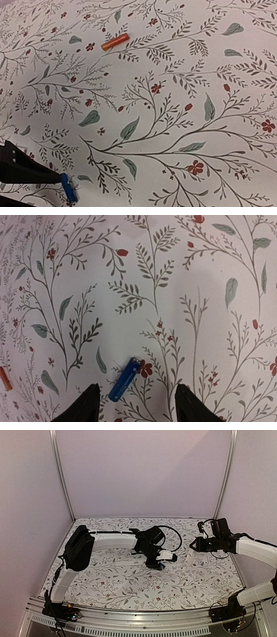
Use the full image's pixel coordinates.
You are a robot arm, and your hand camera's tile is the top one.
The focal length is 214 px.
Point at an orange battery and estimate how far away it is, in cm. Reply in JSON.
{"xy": [114, 42], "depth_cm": 29.9}
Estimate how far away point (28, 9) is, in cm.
48.2
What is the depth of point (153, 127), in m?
0.245
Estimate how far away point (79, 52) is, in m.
0.333
